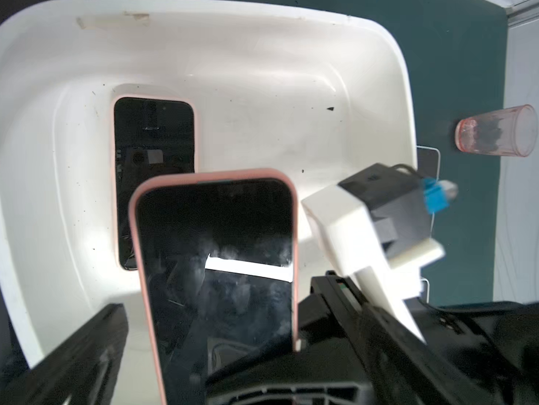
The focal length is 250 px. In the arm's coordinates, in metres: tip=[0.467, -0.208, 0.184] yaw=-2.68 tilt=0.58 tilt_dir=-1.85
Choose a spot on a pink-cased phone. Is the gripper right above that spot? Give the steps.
Pink-cased phone: pixel (175, 181)
Spot straight below the gripper: (229, 300)
Gap right in the image ≈ -0.023 m
Gap up in the image ≈ 0.050 m
Image right, in the arm's axes = (cos(yaw), sin(yaw)) = (cos(-2.68), sin(-2.68)) = (-0.895, -0.445)
Image up, in the arm's axes = (-sin(yaw), cos(yaw)) = (0.445, -0.895)
Move = gap right × image right + gap up × image up = -0.023 × (-0.895, -0.445) + 0.050 × (0.445, -0.895) = (0.043, -0.035) m
Goal = tip + move = (0.467, -0.208) + (0.043, -0.035) = (0.510, -0.243) m
Distance to move = √(0.043² + (-0.035)²) = 0.055 m
Lined up (within 0.02 m)? 0.055 ≥ 0.02, so no
